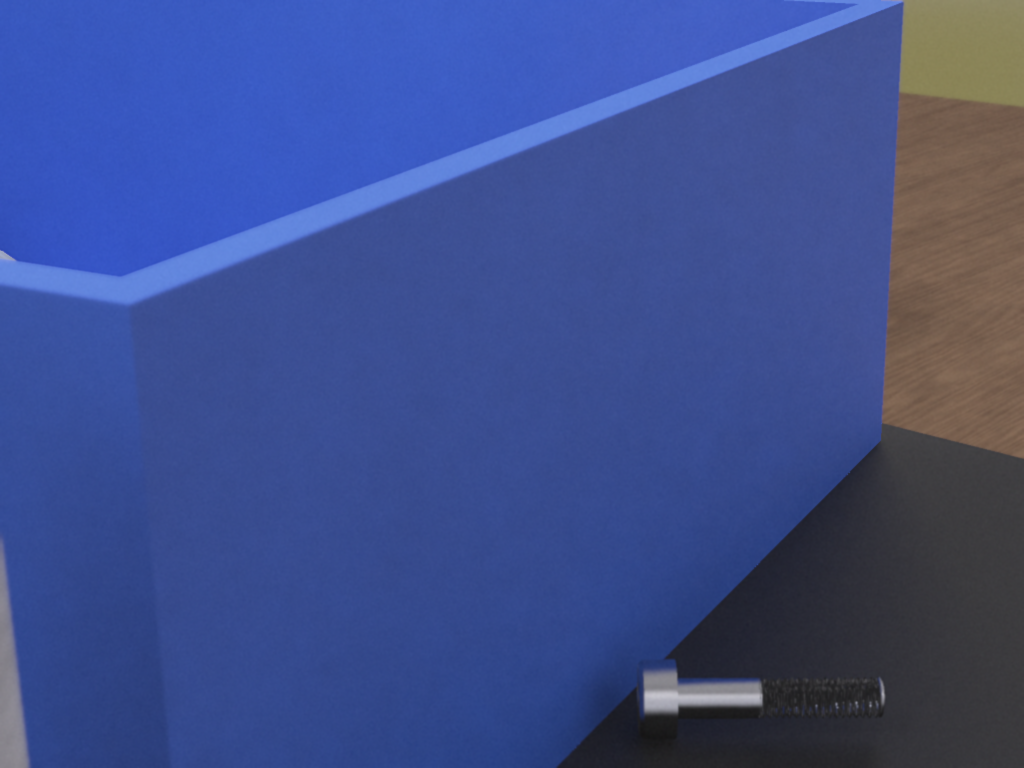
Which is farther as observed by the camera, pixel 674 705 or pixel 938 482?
pixel 938 482

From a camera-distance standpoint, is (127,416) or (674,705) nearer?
(127,416)

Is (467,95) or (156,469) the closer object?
(156,469)

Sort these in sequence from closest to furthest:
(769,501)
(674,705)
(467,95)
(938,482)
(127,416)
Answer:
(127,416) < (674,705) < (769,501) < (938,482) < (467,95)

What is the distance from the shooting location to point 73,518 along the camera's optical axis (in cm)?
23.1

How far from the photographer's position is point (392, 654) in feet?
0.93

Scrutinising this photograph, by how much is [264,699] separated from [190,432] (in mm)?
45

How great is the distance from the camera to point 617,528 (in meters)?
0.35

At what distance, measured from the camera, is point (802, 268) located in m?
0.42

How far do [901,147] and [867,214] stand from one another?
4.27 m

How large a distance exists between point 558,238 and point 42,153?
0.35 metres

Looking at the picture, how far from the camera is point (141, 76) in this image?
0.58 metres

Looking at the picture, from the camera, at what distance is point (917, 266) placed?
353.5 centimetres

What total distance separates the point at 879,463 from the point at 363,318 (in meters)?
0.26

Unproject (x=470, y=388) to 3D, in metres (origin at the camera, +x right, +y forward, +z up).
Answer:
(-0.007, 0.292, -0.001)

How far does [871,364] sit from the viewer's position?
0.48 metres

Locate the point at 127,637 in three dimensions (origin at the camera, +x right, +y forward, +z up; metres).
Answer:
(-0.049, 0.233, -0.033)

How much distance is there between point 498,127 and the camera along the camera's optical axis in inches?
20.54

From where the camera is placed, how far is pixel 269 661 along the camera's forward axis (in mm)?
253

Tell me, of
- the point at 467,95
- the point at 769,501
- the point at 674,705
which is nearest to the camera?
the point at 674,705

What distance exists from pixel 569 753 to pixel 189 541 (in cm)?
13.6

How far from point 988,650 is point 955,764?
4.9cm

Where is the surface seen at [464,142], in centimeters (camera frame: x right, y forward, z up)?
(-1.4, 52.9, 7.1)
